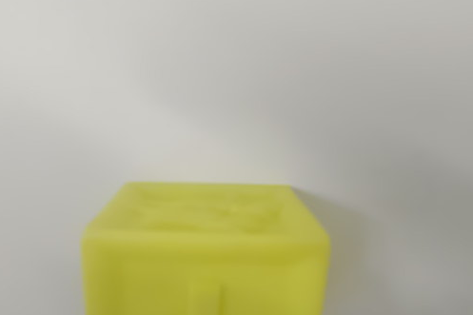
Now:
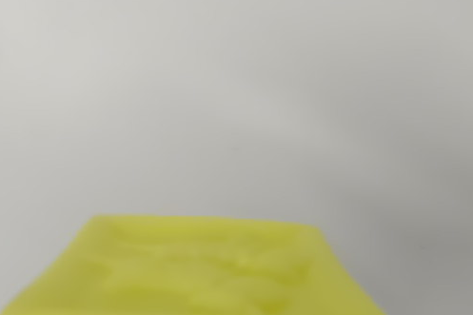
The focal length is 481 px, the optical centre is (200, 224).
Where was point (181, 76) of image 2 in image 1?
[159, 67]
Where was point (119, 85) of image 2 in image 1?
[30, 87]
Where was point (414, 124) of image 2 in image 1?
out of view
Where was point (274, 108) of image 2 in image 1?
[355, 131]
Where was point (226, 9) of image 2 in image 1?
out of view
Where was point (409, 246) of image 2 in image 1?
out of view
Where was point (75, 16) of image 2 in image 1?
out of view
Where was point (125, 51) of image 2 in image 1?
[37, 16]
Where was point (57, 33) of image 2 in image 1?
out of view
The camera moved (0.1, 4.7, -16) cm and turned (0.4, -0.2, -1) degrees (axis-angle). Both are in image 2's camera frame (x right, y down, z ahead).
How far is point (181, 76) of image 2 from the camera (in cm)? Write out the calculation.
Same point in image 1: (159, 67)
Lens distortion: small
Without the rotation = (159, 67) rotated by (-0.4, 0.2, 1) degrees = (163, 70)
Parallax in x = 163 - 181 = -18 px
Pixels from centre = 163 - 200 = -37 px
Depth = (focal length * move right - pixels from centre * move ahead) / parallax = (481 * 0.1 - (-37) * (-16)) / (-18) = (48.1 - 592) / (-18) = -543.9 / (-18) = 30.2 cm
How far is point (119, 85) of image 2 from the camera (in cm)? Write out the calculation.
Same point in image 1: (30, 87)
Lens distortion: small
Without the rotation = (30, 87) rotated by (-0.4, 0.2, 1) degrees = (35, 88)
Parallax in x = 35 - 119 = -84 px
Pixels from centre = 35 - 200 = -165 px
Depth = (focal length * move right - pixels from centre * move ahead) / parallax = (481 * 0.1 - (-165) * (-16)) / (-84) = (48.1 - 2640) / (-84) = -2591.9 / (-84) = 30.9 cm
